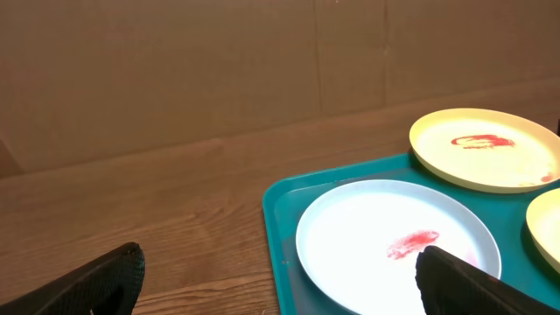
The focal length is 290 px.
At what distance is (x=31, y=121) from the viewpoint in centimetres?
54.5

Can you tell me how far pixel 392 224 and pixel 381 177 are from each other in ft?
0.322

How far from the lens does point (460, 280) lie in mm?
74

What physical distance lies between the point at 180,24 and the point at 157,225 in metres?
0.356

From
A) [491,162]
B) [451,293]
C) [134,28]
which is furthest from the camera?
[134,28]

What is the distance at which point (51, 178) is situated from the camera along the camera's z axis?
55.2 centimetres

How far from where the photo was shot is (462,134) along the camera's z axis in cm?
43.3

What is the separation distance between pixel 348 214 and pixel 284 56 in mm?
355

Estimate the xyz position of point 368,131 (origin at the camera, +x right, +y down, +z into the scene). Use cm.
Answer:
(16.6, -5.1, 53.4)

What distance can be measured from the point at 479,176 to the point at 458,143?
0.074m

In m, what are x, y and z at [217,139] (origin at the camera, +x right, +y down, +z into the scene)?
(-0.132, -0.041, 0.601)

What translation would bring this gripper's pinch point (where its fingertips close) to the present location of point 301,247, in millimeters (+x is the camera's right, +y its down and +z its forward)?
(23, 57, 197)

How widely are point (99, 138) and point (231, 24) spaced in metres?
0.353

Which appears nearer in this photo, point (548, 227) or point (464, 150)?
point (548, 227)

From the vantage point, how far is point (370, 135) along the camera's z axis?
0.522 meters

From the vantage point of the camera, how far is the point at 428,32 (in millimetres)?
579

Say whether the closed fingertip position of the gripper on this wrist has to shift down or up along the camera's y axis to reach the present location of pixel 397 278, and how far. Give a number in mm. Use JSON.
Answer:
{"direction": "down", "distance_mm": 76}

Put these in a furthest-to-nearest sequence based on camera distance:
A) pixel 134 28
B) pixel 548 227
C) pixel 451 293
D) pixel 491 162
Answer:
pixel 134 28 → pixel 491 162 → pixel 548 227 → pixel 451 293

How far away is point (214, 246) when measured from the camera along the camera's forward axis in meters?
0.335

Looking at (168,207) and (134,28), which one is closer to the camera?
(168,207)

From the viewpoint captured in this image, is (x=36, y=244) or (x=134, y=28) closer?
(x=36, y=244)

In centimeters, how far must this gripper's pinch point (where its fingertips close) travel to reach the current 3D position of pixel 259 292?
20.3

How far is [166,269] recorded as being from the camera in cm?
31.5

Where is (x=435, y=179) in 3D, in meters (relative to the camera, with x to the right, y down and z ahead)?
(0.207, 0.028, 0.378)

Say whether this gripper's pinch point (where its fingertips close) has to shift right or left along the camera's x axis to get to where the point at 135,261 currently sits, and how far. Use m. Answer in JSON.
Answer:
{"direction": "left", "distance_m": 0.045}

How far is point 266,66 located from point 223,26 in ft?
0.351

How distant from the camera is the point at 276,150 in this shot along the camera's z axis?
1.712ft
